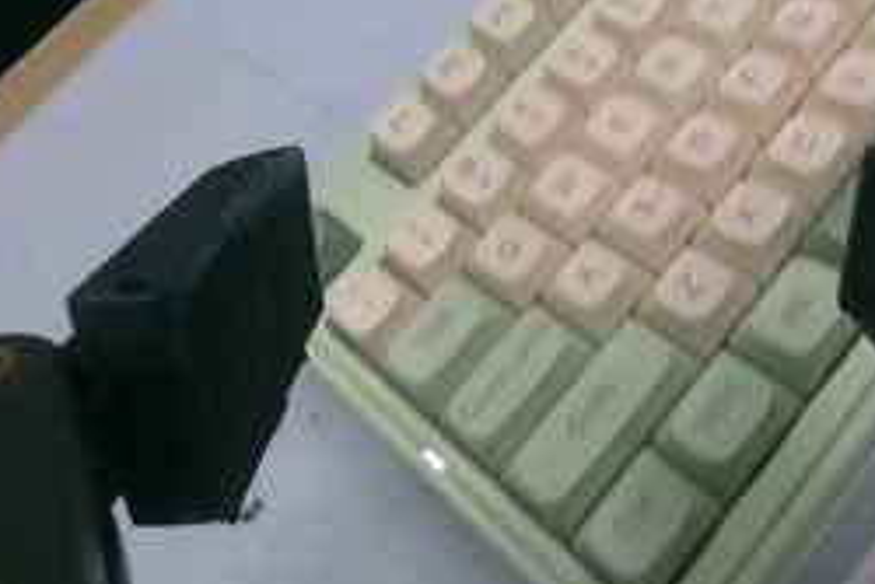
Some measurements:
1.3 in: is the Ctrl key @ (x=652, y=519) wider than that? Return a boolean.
false
